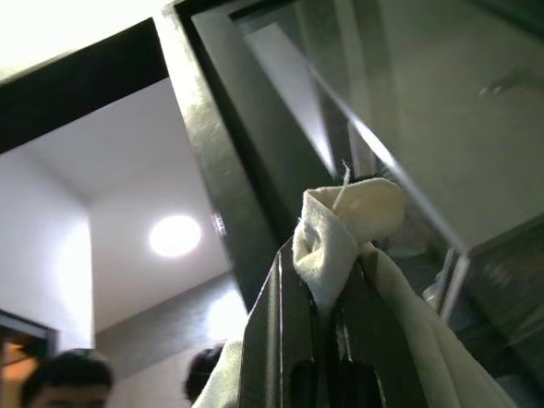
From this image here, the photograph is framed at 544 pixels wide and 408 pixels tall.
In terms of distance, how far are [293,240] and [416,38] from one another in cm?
87.8

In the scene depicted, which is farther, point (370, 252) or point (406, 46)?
point (406, 46)

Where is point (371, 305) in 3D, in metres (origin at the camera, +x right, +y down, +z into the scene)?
(0.020, 0.020, 0.075)

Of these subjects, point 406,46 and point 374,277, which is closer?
point 374,277

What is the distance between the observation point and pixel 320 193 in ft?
0.30

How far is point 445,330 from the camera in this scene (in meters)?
0.08

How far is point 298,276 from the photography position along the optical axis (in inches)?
3.11

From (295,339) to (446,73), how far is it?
2.859ft

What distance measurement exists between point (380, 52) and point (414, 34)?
0.294 feet

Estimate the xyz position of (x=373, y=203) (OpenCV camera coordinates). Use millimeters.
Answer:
(24, 0, 90)

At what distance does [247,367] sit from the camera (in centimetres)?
6.6

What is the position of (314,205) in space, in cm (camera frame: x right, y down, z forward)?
(1.0, 0.0, 8.5)

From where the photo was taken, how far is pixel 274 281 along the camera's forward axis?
0.08 metres

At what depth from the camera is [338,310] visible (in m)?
0.07

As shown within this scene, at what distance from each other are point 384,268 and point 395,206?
0.02 metres

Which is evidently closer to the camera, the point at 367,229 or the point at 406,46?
the point at 367,229

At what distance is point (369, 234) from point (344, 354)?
3.0 cm

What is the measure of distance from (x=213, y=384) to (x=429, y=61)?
0.88 meters

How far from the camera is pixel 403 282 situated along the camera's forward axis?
8.5 centimetres

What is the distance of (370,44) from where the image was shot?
81.7cm

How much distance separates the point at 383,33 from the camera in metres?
0.82
